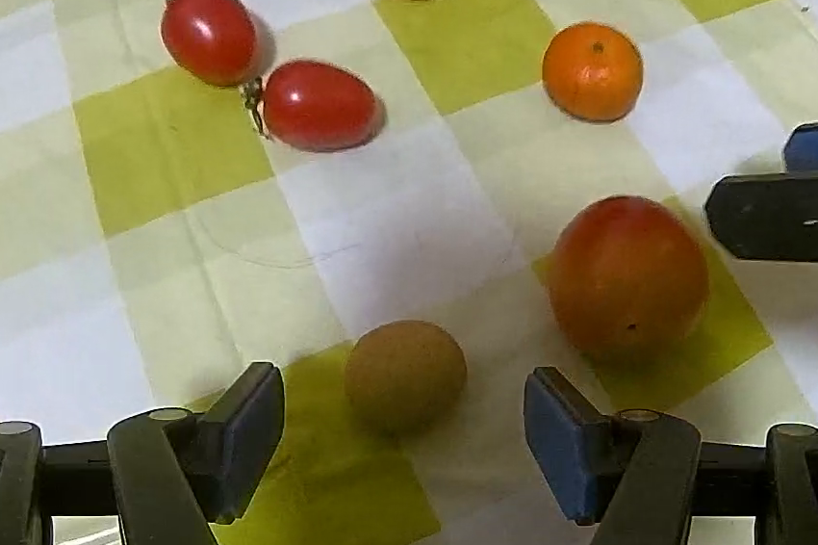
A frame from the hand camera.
[request] If a sheet were pulled sideways across the picture so it covered the red fruit @ column 209, row 28 before the large red-orange tomato @ column 626, row 267, which side would it come from, left or right?
A. left
B. right
[reply] A
[request] If this shot were printed on clear film and looked at from the front, would the large red-orange tomato @ column 626, row 267 appear on the right or left of the red fruit @ column 209, row 28?
A. left
B. right
[reply] B
